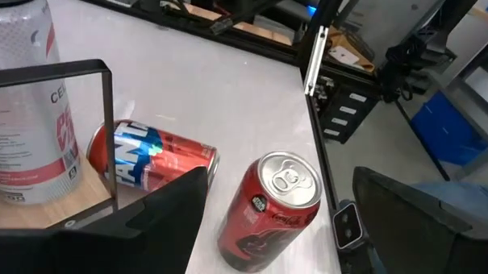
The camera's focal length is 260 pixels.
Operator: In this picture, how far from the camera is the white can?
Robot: Around 7 in.
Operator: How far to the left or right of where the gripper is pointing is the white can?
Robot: My estimate is 6 in to the left.
